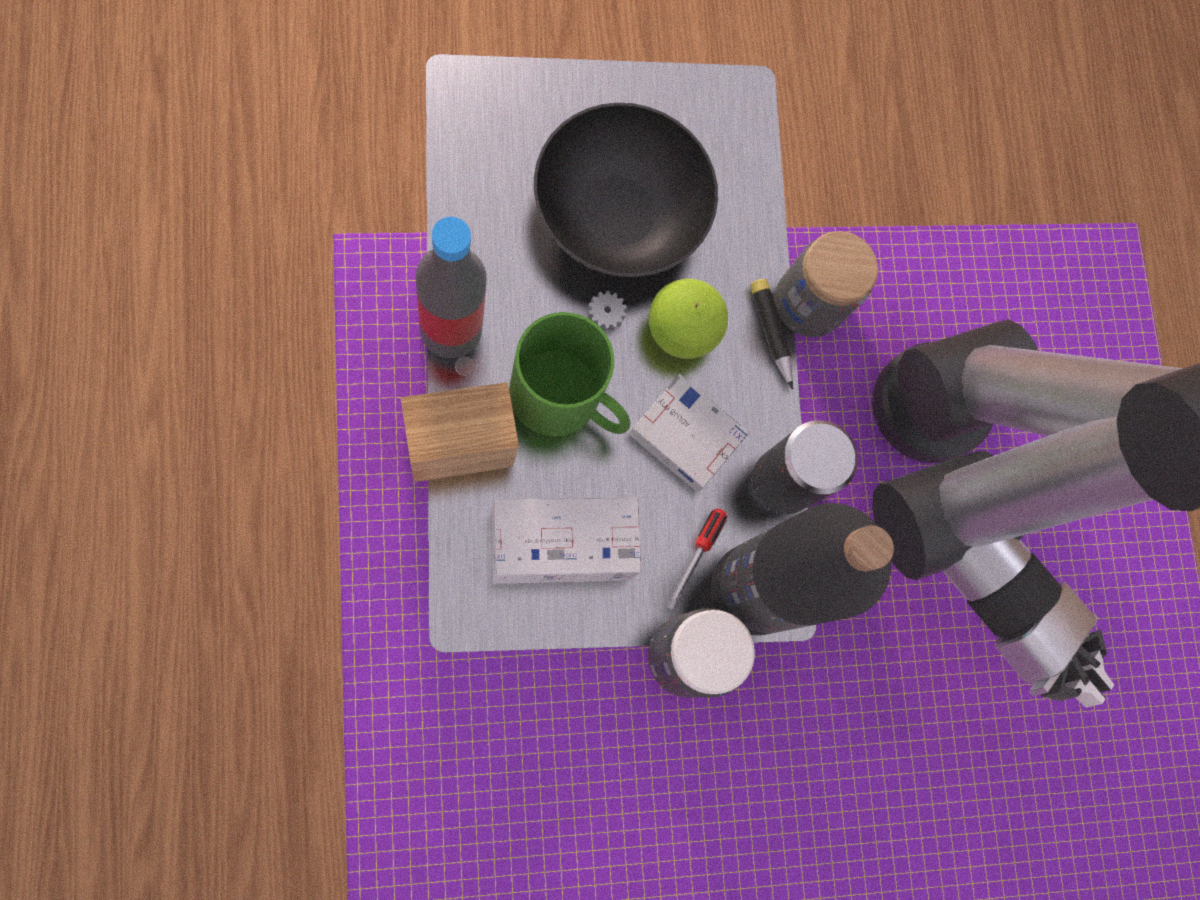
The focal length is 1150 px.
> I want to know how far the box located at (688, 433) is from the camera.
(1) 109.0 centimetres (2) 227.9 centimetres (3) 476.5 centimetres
(1)
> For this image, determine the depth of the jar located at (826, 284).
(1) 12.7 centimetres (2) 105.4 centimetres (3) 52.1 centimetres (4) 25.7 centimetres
(2)
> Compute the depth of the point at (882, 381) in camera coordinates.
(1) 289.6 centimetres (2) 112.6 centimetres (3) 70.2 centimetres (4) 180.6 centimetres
(2)
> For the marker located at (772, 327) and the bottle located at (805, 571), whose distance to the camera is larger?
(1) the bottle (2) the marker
(2)
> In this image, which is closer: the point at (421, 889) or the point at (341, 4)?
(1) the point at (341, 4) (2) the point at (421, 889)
(2)
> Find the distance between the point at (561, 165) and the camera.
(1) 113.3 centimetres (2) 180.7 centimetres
(1)
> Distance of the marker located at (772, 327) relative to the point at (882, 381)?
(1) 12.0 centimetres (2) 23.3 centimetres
(1)
